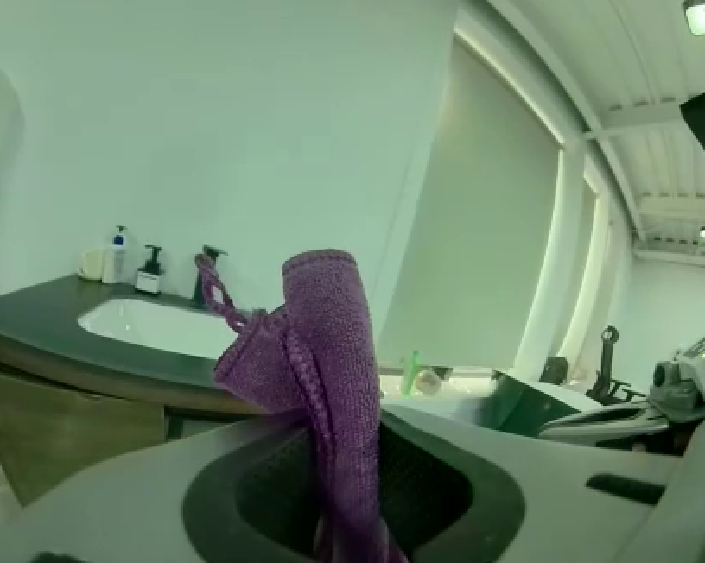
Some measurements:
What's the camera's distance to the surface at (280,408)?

around 9.5 cm

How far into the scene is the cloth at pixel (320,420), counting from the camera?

around 8.3 cm

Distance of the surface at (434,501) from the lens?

around 6.5 cm

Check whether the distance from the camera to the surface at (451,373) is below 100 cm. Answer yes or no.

no

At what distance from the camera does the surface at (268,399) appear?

around 9.6 cm

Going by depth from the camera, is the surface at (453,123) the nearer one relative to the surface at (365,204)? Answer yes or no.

no

